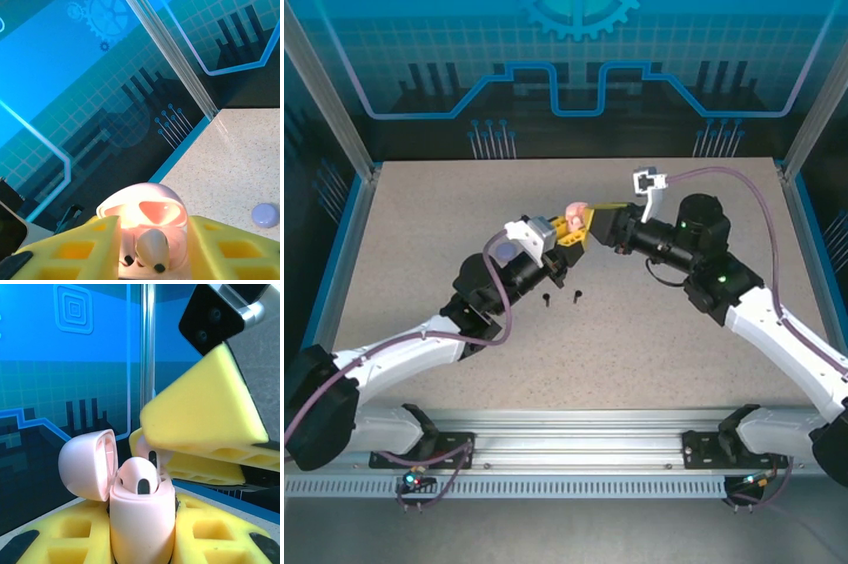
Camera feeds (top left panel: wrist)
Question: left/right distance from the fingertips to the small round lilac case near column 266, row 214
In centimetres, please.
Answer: 21.6 centimetres to the right

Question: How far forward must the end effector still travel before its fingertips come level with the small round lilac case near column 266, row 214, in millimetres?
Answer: roughly 257 millimetres

